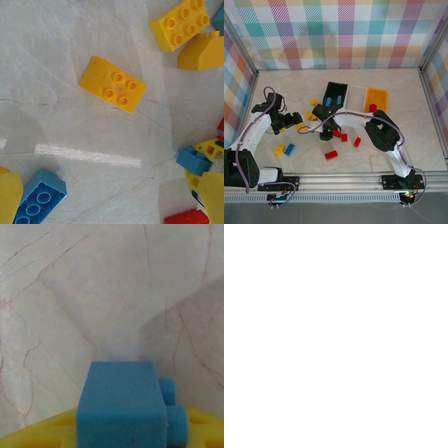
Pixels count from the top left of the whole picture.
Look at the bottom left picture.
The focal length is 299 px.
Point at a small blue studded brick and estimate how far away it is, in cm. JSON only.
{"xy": [118, 419], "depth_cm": 6.3}
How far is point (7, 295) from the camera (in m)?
0.096
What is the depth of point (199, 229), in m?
0.089
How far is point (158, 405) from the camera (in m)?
0.065
